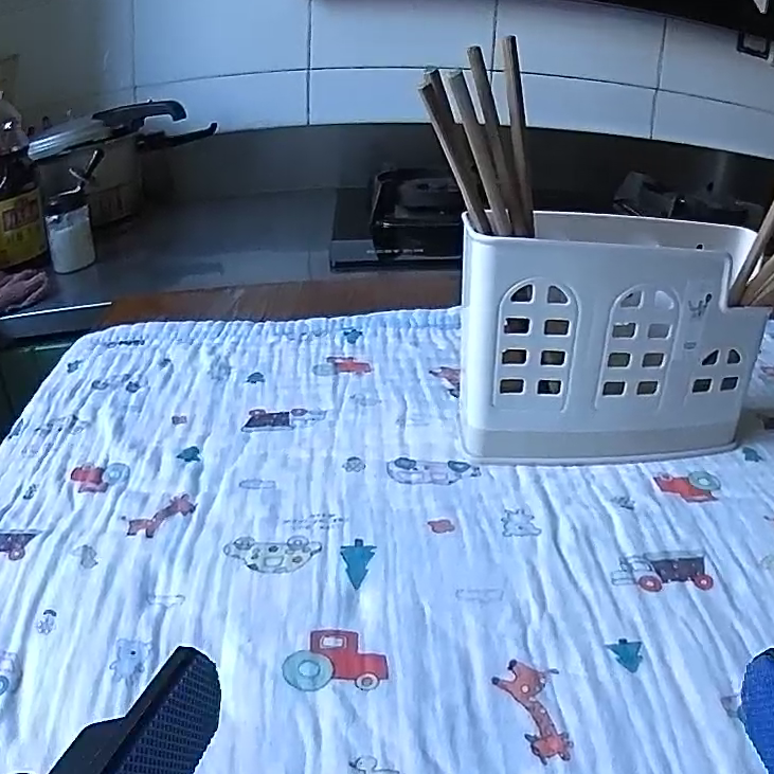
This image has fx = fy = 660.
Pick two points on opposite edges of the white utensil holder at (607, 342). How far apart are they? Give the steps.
Real size ≈ 15.5 cm
Opposite edges: (614, 460), (616, 215)
Size in pixels = √((616 − 614)² + (460 − 215)²) = 245 px
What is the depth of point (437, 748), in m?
0.240
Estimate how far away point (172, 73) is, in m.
0.903
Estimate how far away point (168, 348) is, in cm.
51.1
